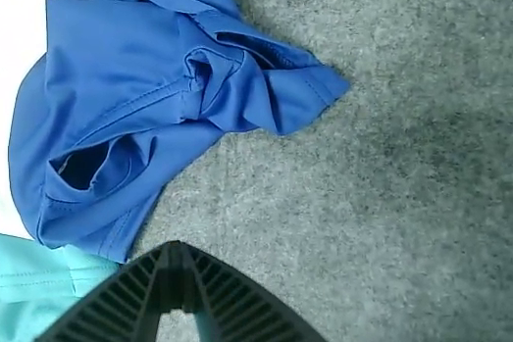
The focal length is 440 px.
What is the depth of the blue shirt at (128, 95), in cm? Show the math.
Real size ≈ 17.1 cm
Edges: (12, 191), (236, 6)
Apparent size = sqrt((236 - 12)^2 + (191 - 6)^2) = 291 px
Depth = focal length * real size / apparent size = 440 * 17.1 / 291 = 25.9 cm
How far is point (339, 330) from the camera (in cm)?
24.7
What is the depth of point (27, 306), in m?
0.294
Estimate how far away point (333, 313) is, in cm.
24.9
